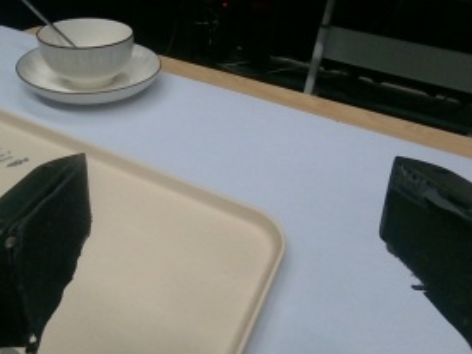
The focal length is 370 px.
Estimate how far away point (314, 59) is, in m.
1.683
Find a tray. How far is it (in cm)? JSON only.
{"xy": [170, 286], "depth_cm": 25.4}
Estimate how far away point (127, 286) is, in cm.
25.2
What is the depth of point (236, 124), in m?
0.440
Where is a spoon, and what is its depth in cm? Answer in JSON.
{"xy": [60, 33], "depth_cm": 47.6}
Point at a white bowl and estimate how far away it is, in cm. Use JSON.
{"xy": [86, 64], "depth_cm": 42.5}
